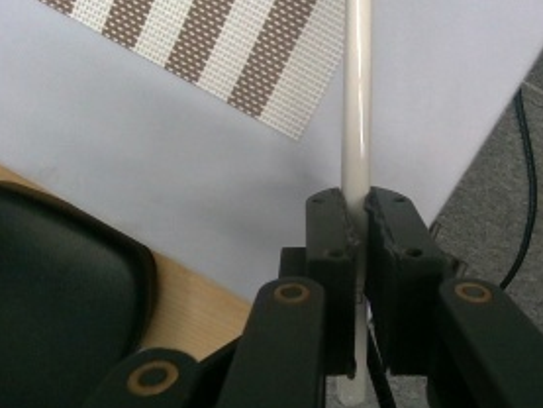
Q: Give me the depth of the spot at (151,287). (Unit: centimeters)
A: 17 cm or so.
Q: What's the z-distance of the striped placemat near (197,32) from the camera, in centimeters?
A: Its depth is about 14 cm.
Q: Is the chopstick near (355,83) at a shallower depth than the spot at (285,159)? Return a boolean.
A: True
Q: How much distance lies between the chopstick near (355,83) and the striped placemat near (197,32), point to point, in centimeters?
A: About 6 cm.
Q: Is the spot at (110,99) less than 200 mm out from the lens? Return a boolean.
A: True
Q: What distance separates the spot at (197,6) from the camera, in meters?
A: About 0.13 m from the camera.
